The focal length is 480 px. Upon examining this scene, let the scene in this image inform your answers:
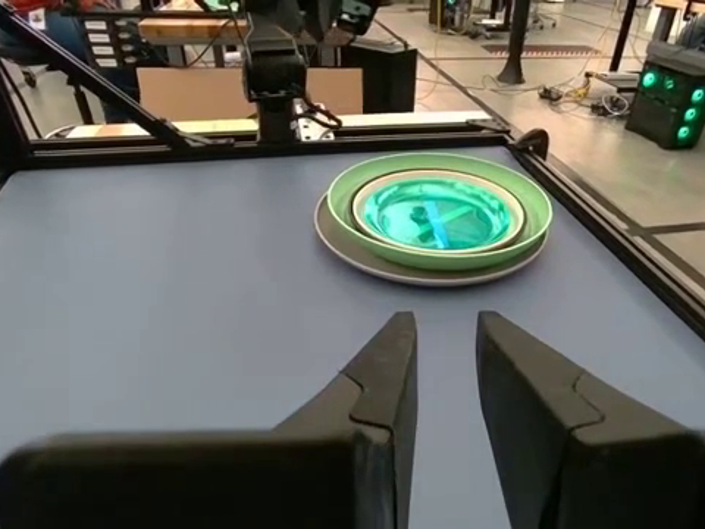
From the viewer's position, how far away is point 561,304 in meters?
0.431

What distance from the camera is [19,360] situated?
39.7cm

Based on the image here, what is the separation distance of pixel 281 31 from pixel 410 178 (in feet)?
0.923

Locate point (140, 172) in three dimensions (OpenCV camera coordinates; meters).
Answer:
(-0.293, -0.128, 0.694)

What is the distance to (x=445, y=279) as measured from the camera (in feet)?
1.459

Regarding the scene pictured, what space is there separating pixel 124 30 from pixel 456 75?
3.667 m

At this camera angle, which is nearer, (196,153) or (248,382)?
(248,382)

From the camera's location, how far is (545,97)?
4.291 metres

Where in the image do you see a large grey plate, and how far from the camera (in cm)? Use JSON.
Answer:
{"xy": [367, 253], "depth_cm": 47.9}

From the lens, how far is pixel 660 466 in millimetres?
40

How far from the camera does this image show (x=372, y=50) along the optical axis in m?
2.771

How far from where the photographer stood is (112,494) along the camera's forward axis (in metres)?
0.039

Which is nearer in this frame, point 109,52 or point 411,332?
point 411,332

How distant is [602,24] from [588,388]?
6.889 m

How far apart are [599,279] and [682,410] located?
6.37 inches

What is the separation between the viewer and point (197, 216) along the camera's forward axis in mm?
585

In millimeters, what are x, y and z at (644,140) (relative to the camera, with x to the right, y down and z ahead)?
(2215, -944, 3426)

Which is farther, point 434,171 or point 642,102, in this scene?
point 642,102
